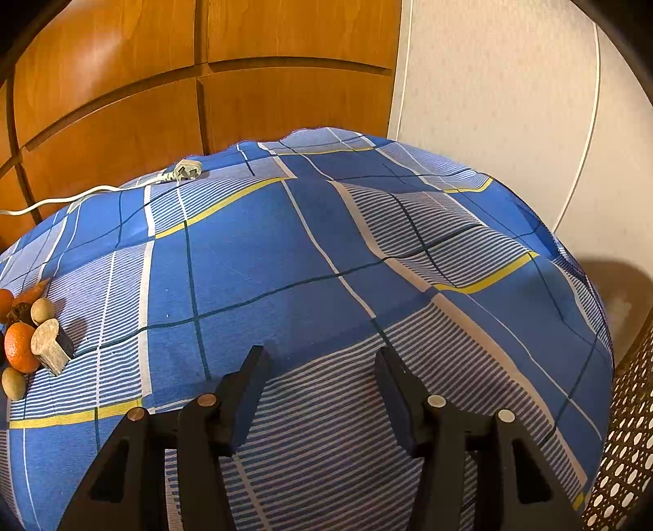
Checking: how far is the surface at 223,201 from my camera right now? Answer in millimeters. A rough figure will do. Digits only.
203
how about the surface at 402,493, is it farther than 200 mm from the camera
No.
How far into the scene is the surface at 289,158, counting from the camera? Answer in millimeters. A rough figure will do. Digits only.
320
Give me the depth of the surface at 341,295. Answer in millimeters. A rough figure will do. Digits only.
155
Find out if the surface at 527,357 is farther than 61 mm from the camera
Yes.
